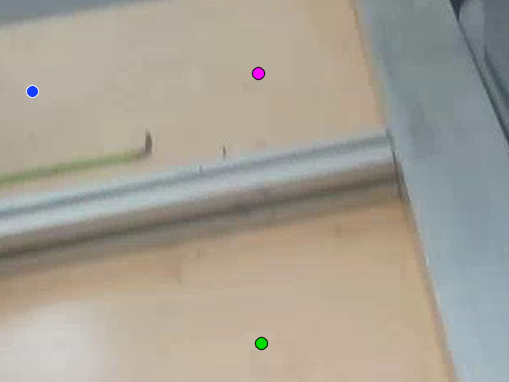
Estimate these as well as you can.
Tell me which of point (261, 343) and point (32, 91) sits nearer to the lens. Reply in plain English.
Point (261, 343) and point (32, 91) differ in depth, and the closer of them is point (261, 343).

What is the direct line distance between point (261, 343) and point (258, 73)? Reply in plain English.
Measured point to point, point (261, 343) and point (258, 73) are 22.8 cm apart.

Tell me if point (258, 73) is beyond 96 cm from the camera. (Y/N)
N.

